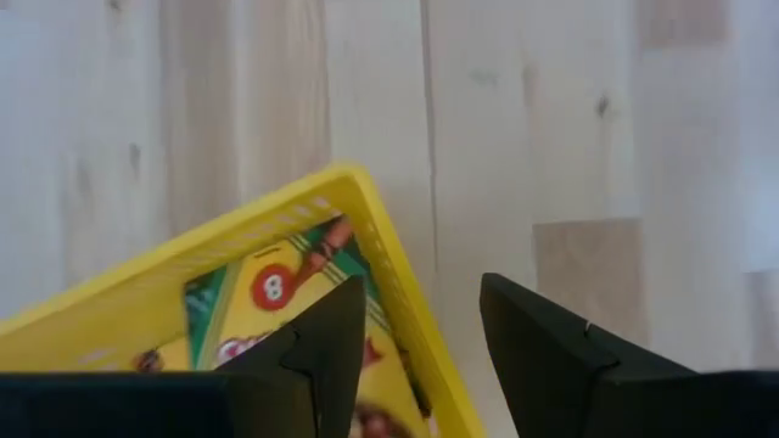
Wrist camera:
Gripper-to-yellow bin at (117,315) alignment offset, please. I need it in cm. Round it. Use signs: + is left and down.
Answer: (11, 2)
i need the depth for the yellow bin
I need it in cm. Round it.
Answer: 14
